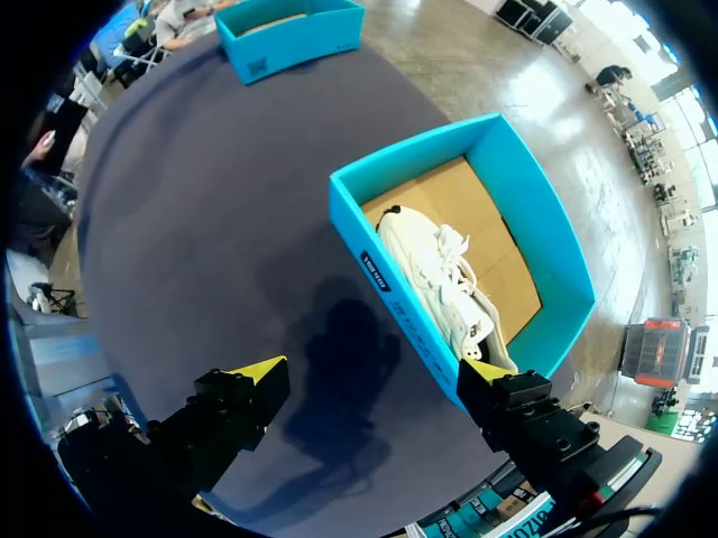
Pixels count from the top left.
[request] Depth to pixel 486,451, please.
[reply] 374mm
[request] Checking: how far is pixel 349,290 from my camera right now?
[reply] 351mm
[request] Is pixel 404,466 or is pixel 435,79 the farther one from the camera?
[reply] pixel 435,79
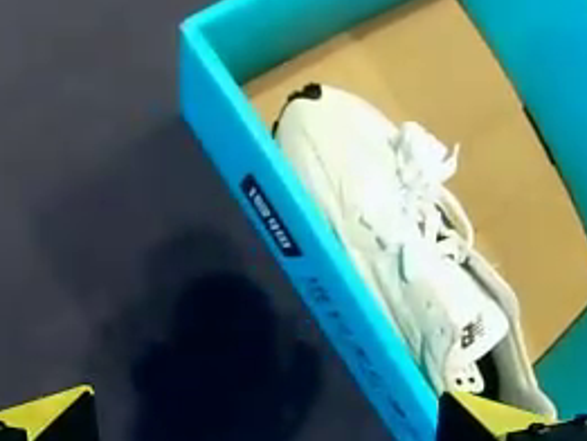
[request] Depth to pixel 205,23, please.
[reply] 220mm
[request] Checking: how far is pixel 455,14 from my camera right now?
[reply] 408mm
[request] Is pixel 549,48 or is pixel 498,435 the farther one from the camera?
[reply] pixel 549,48
